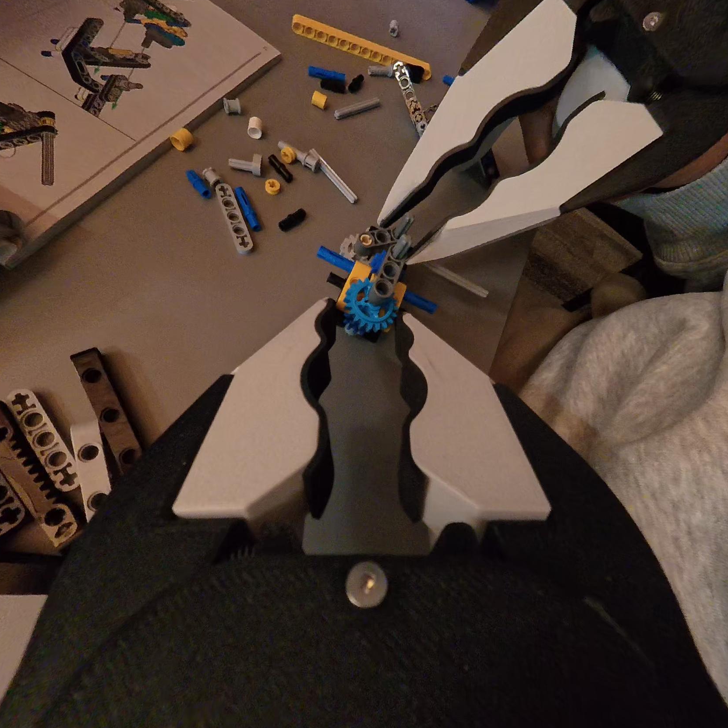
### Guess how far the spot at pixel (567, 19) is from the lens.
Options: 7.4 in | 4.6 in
4.6 in

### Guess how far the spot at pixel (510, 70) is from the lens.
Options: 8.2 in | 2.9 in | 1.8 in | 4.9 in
4.9 in

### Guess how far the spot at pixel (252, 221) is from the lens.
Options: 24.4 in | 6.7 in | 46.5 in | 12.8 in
6.7 in

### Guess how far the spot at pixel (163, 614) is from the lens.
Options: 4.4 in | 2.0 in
2.0 in

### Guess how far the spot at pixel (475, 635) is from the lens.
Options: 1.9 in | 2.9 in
1.9 in

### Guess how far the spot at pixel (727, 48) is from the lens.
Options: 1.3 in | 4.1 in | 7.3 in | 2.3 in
4.1 in

